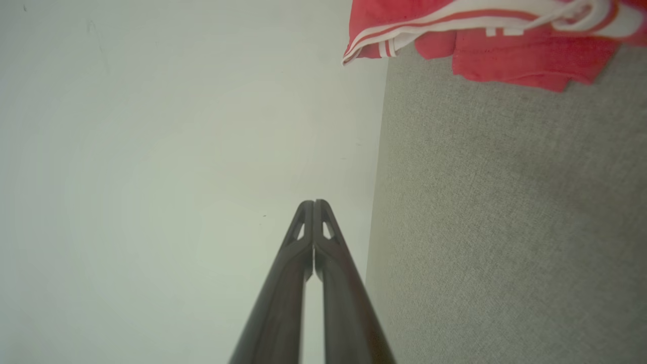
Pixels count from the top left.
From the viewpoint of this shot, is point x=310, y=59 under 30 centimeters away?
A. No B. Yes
A
